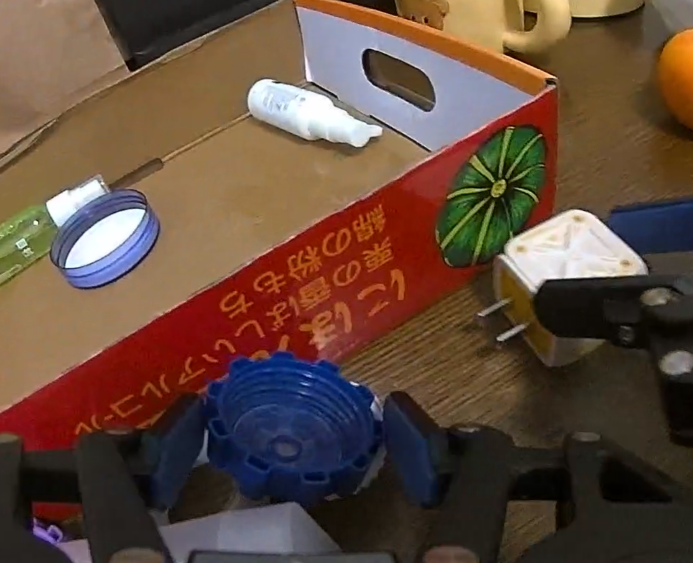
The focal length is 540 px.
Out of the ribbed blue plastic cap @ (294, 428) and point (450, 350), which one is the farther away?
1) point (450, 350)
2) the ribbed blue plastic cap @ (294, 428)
1
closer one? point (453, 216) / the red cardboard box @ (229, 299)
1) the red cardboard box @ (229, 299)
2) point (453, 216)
1
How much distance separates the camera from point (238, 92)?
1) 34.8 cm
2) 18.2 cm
1
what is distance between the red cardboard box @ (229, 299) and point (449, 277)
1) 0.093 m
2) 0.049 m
1
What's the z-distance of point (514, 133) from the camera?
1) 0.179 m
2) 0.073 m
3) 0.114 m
1
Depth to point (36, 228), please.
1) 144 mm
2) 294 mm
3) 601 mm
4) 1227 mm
2
